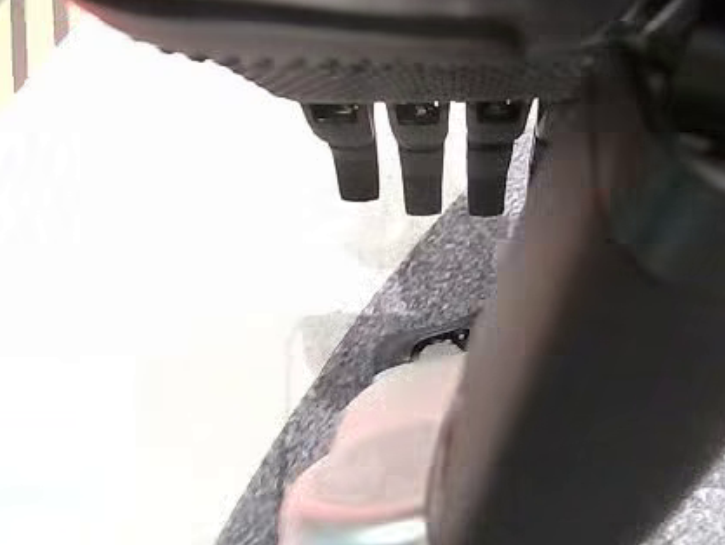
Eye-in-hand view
Comparing how far the point at column 136, row 215 and the point at column 647, row 82 are from the camera, the nearer is the point at column 647, row 82.
Comparing how far the point at column 244, row 33 and the point at column 485, row 389 are from the camera, the nearer is the point at column 244, row 33.
Comparing how far the point at column 186, row 281 and the point at column 560, row 408 are from the camera, the nearer is the point at column 560, row 408.
The actual distance between the point at column 485, row 389 and the point at column 186, row 281 is close to 0.477 metres.
